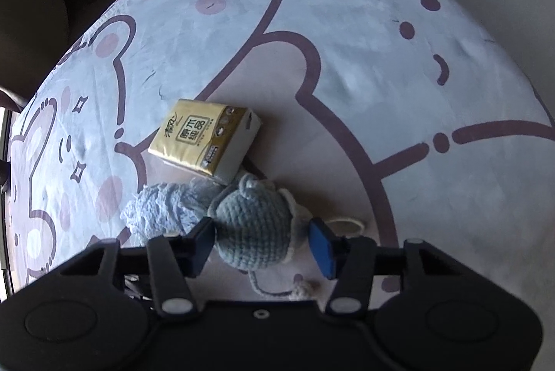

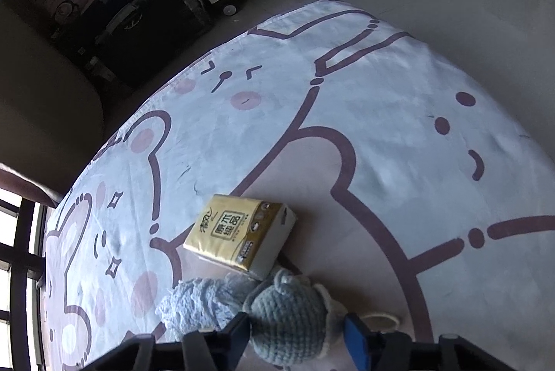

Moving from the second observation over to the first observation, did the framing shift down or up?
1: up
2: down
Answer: 2: down
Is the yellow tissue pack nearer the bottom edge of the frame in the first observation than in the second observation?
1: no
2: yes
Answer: 1: no
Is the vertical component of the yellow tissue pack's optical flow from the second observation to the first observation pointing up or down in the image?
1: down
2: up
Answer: 2: up
